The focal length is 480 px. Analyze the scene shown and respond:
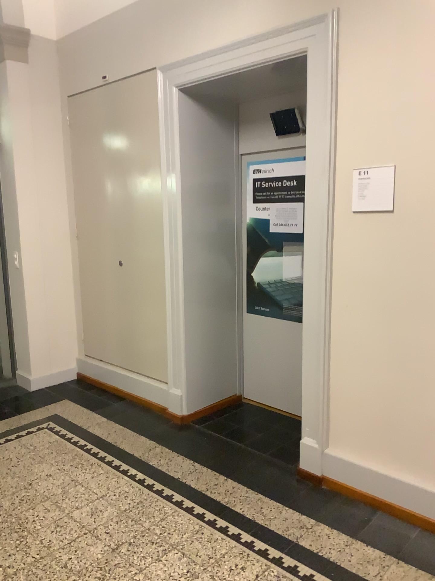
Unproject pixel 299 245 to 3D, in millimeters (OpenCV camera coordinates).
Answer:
(591, -279, 3447)

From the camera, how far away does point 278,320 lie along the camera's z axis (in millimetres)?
3646

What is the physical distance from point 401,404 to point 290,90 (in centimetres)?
209

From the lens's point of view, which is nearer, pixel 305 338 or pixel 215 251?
pixel 305 338

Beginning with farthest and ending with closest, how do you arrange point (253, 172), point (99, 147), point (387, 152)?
point (99, 147), point (253, 172), point (387, 152)

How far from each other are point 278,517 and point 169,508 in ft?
1.85

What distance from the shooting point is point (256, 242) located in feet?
12.3

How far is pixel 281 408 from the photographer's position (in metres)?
3.75

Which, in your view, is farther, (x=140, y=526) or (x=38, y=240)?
(x=38, y=240)

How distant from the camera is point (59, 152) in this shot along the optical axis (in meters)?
4.21

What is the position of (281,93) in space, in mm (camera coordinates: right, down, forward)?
(434, -1285, 3244)

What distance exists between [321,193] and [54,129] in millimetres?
2696

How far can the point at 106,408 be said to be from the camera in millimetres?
3807

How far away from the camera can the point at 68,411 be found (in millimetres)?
3762

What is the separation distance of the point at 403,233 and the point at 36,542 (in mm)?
2277

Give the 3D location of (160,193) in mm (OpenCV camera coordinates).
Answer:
(-397, -648, 3428)

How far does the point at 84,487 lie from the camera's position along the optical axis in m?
2.71

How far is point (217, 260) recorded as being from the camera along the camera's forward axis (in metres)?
3.68

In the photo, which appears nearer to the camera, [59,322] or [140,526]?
[140,526]

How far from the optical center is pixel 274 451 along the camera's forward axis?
10.2 ft

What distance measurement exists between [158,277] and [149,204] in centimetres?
54

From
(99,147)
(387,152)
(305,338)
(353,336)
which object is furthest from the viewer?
(99,147)

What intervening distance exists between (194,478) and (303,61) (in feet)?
8.17
